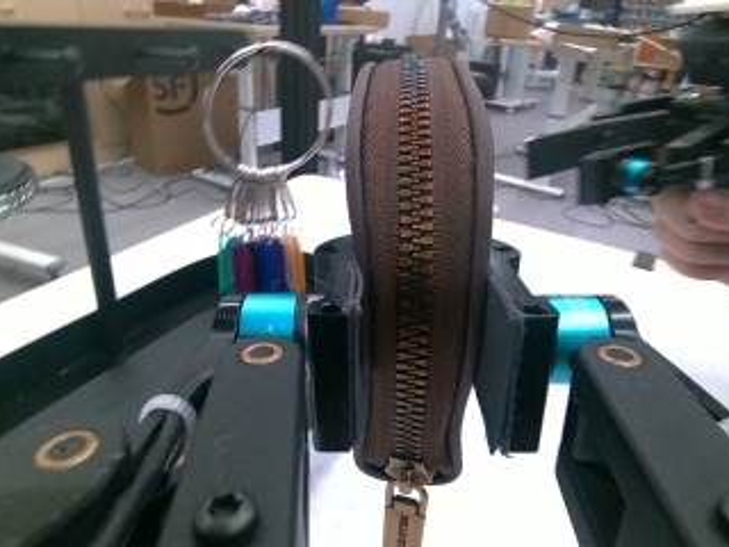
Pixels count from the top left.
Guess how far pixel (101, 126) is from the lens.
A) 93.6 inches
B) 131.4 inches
A)
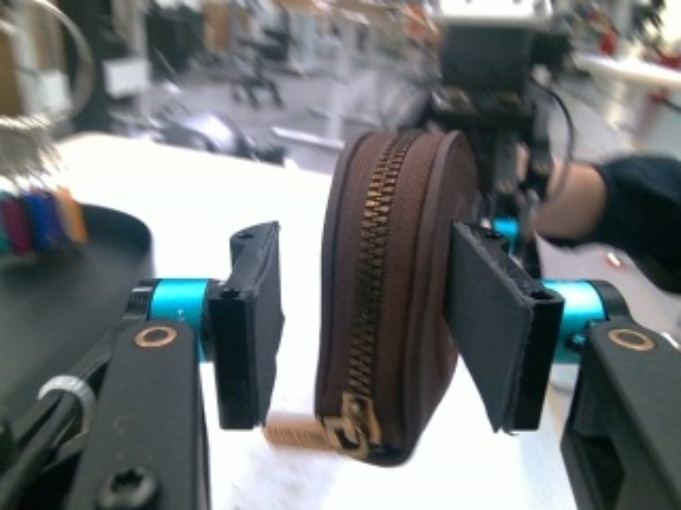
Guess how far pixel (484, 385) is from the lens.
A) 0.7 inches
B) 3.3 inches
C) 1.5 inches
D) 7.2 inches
B)
